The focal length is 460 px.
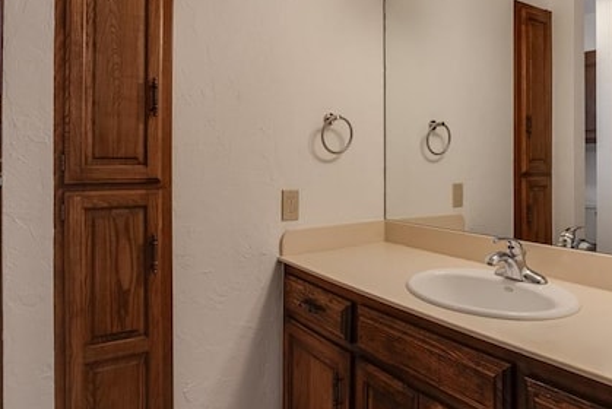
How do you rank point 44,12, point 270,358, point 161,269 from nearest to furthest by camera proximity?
point 44,12 → point 161,269 → point 270,358

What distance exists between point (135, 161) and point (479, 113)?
136 centimetres

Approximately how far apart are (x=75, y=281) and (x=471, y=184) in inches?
59.8

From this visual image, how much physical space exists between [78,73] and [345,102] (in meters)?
1.09

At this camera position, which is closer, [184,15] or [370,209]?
[184,15]

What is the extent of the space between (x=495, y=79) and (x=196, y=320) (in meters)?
1.49

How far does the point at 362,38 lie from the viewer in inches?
80.1

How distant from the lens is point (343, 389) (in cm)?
158

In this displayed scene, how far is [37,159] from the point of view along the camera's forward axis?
141 centimetres

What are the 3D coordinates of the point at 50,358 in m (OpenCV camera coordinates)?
(-0.81, 0.48, 1.49)

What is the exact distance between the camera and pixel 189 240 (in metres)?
1.69

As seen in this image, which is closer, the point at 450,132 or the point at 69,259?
the point at 69,259

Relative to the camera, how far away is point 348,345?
5.04 ft

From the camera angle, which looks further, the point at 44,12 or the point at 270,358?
the point at 270,358

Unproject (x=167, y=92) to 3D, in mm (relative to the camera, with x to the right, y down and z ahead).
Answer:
(-489, -395, 1575)

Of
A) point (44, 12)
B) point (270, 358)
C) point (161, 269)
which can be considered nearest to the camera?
point (44, 12)

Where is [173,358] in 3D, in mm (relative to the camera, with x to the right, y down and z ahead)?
(-477, 545, 1692)

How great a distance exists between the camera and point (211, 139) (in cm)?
170

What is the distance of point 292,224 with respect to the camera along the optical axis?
193 centimetres

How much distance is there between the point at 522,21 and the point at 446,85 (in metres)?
0.41

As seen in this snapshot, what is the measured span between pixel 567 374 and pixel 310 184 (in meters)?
1.19

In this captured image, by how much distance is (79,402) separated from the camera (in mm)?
1519

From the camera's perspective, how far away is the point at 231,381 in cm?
185
